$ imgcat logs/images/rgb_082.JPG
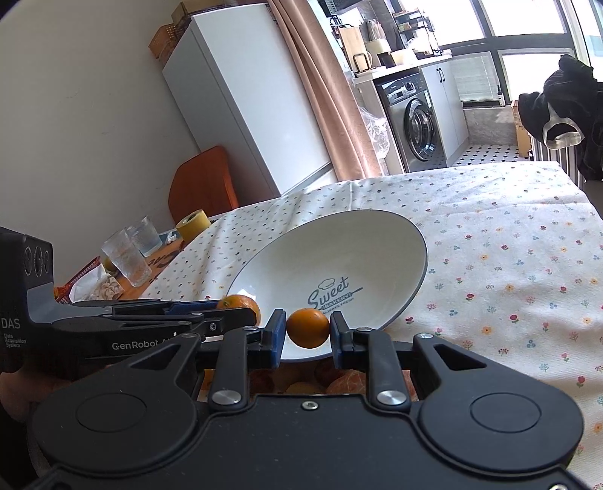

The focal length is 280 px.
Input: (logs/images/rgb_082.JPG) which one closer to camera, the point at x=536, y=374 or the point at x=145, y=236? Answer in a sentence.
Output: Between the point at x=145, y=236 and the point at x=536, y=374, the nearer to the camera turns out to be the point at x=536, y=374.
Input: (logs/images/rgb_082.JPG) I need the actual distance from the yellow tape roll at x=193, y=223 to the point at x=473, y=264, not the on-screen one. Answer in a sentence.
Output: Taking depth into account, the yellow tape roll at x=193, y=223 and the point at x=473, y=264 are 22.5 in apart.
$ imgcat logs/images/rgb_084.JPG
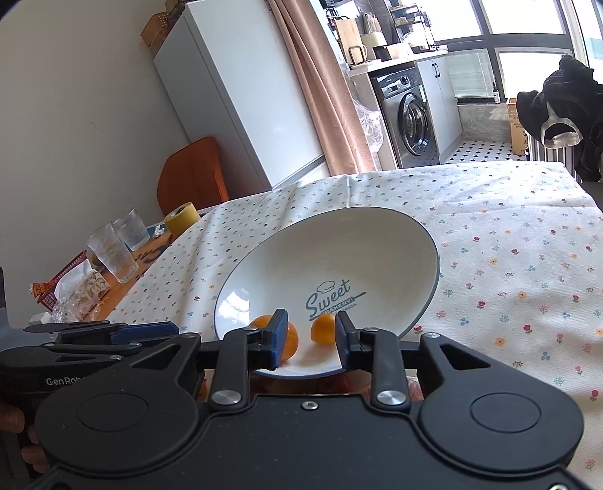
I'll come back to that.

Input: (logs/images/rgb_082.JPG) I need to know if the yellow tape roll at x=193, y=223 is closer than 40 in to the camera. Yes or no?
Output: Yes
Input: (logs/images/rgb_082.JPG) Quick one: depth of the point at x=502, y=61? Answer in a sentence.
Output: The estimated depth of the point at x=502, y=61 from the camera is 63.5 in.
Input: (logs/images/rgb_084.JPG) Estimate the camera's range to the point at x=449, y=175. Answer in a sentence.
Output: The point at x=449, y=175 lies at roughly 14.9 in from the camera.
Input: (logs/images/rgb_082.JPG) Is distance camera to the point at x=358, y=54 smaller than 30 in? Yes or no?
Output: No
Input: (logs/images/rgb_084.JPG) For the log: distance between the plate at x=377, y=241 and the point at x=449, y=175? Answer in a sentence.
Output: The Euclidean distance from the plate at x=377, y=241 to the point at x=449, y=175 measures 8.0 in.
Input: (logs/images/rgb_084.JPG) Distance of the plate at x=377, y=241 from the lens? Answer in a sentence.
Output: Measured from the camera, the plate at x=377, y=241 is 11.0 in away.
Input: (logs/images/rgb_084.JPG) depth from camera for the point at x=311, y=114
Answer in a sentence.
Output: The distance between the lens and the point at x=311, y=114 is 45.2 in.
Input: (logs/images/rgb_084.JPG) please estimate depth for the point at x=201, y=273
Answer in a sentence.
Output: The photo places the point at x=201, y=273 at a depth of 14.8 in.
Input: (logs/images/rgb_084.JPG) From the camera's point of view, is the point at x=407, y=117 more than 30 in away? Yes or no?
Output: Yes
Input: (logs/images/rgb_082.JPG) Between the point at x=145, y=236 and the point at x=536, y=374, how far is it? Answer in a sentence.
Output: Measured in 3D, the distance from the point at x=536, y=374 to the point at x=145, y=236 is 33.3 in.
